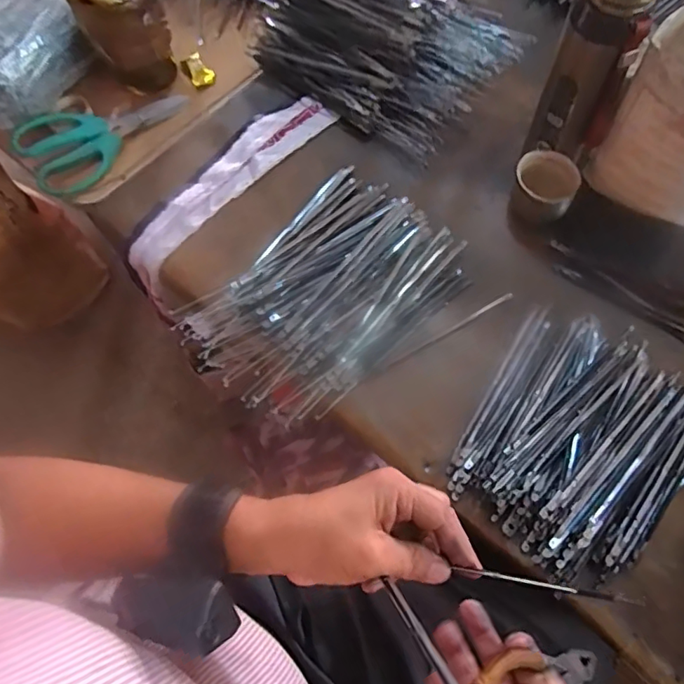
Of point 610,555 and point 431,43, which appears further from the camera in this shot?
point 431,43

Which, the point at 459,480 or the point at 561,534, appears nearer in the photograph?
the point at 561,534

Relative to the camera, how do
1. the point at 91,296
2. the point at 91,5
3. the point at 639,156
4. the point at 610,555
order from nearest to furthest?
the point at 610,555 < the point at 639,156 < the point at 91,5 < the point at 91,296

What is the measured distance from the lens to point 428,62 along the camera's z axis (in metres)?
0.592

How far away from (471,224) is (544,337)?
0.153 meters

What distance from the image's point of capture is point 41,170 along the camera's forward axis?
24.63 inches

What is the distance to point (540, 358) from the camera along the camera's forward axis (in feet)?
1.592

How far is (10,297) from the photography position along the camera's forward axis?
1.226m

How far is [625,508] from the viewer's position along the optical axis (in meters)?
0.414

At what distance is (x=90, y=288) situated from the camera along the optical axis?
1268mm

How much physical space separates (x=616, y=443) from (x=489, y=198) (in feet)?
0.976

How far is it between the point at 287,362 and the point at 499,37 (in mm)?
474

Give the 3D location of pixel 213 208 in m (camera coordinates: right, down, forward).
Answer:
(-0.133, -0.139, 0.594)

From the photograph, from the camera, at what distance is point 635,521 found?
16.25 inches

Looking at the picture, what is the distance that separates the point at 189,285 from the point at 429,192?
27.7 centimetres

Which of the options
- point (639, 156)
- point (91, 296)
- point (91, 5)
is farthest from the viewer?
point (91, 296)

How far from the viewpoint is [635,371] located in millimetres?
469

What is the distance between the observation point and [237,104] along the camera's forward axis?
66.3 cm

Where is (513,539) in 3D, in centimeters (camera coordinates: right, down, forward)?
(14.8, 17.0, 43.0)

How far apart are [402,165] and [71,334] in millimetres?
964

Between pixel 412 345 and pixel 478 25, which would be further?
pixel 478 25

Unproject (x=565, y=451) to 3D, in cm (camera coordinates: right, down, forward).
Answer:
(19.6, 9.6, 43.9)
